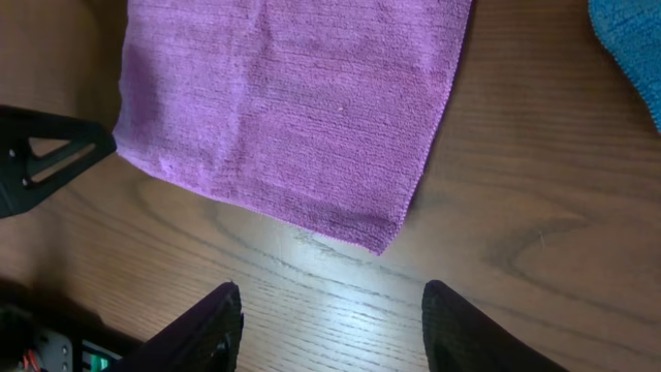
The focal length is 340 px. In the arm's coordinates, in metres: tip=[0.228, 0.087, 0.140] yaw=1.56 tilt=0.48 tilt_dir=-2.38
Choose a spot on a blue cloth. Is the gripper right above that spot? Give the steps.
Blue cloth: pixel (625, 19)
Where the gripper would land: (399, 220)
Gap right in the picture ≈ 0.114 m
Gap up in the picture ≈ 0.114 m
Picture right, in the arm's axes = (cos(yaw), sin(yaw)) = (cos(1.56), sin(1.56)) = (0.011, 1.000)
Picture up, in the arm's axes = (-sin(yaw), cos(yaw)) = (-1.000, 0.011)
Move = gap right × picture right + gap up × picture up = 0.114 × (0.011, 1.000) + 0.114 × (-1.000, 0.011) = (-0.113, 0.115) m
New position = tip + move = (0.228, 0.087) + (-0.113, 0.115) = (0.115, 0.202) m
Distance to move = √((-0.113)² + 0.115²) = 0.161 m
Lined up (within 0.02 m)? 0.161 ≥ 0.02, so no
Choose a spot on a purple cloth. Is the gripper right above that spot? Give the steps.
Purple cloth: pixel (285, 92)
Where the gripper would land: (399, 220)
Gap right in the picture ≈ -0.090 m
Gap up in the picture ≈ 0.090 m
Picture right, in the arm's axes = (cos(yaw), sin(yaw)) = (cos(1.56), sin(1.56)) = (0.011, 1.000)
Picture up, in the arm's axes = (-sin(yaw), cos(yaw)) = (-1.000, 0.011)
Move = gap right × picture right + gap up × picture up = -0.090 × (0.011, 1.000) + 0.090 × (-1.000, 0.011) = (-0.091, -0.089) m
New position = tip + move = (0.228, 0.087) + (-0.091, -0.089) = (0.137, -0.002) m
Distance to move = √((-0.091)² + (-0.089)²) = 0.127 m
Lined up (within 0.02 m)? 0.127 ≥ 0.02, so no
